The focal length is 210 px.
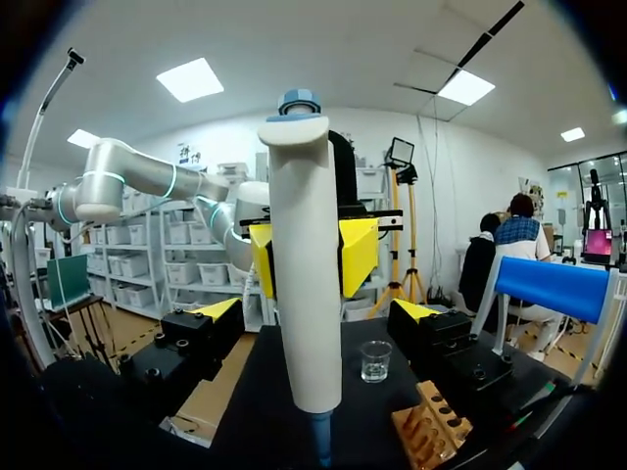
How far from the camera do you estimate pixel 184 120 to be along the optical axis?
2.15 meters

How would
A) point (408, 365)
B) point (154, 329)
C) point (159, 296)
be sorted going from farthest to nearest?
1. point (159, 296)
2. point (154, 329)
3. point (408, 365)

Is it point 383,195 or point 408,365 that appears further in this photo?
point 383,195

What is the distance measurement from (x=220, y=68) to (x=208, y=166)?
1293mm

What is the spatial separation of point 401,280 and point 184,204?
2.58m

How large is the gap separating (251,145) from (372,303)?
7.705 feet

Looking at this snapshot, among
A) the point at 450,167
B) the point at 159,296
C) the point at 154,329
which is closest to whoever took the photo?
the point at 154,329

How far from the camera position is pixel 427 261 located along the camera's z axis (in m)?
2.37

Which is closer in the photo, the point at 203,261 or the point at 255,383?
the point at 255,383

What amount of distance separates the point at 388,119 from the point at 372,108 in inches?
10.31

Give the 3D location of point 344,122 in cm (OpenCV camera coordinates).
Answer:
(33.4, -135.1, 235.7)

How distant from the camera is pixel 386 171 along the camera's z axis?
1821 mm

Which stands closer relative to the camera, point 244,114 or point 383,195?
point 383,195

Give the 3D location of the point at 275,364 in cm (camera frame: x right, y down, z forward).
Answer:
(-10.5, 33.6, 42.8)

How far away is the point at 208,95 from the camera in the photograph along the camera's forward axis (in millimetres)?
1766

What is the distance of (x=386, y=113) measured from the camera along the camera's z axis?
2.38 meters

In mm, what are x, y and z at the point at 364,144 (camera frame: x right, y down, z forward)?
(581, -1057, 2367)

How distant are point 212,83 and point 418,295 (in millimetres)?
3392

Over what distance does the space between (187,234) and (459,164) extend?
3638 mm

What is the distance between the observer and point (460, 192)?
2411 mm

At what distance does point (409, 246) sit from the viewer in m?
2.33

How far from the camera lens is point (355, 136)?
2.36 meters

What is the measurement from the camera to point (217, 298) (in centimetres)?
197.6
